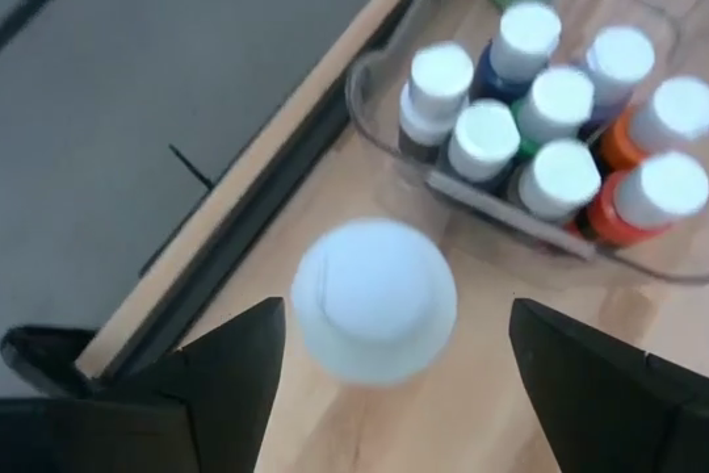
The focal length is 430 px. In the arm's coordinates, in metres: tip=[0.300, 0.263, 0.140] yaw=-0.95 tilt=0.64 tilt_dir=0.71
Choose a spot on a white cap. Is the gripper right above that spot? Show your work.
White cap: at (661, 196)
Going straight down, the gripper lands at: (405, 344)
Offset right in the image ≈ 0.099 m
Offset up in the image ≈ 0.049 m
Image right, in the arm's axes = (cos(yaw), sin(yaw)) = (cos(-0.95), sin(-0.95)) = (0.582, -0.813)
Image up, in the arm's axes = (-sin(yaw), cos(yaw)) = (0.813, 0.582)
Move = offset right · image right + offset up · image up = 0.099 · (0.582, -0.813) + 0.049 · (0.813, 0.582) = (0.097, -0.052) m
Target = tip + move = (0.300, 0.263) + (0.097, -0.052) = (0.397, 0.211) m
Length of the move = √(0.097² + (-0.052)²) = 0.110 m
Lined up (within 0.02 m)? 0.110 ≥ 0.02, so no
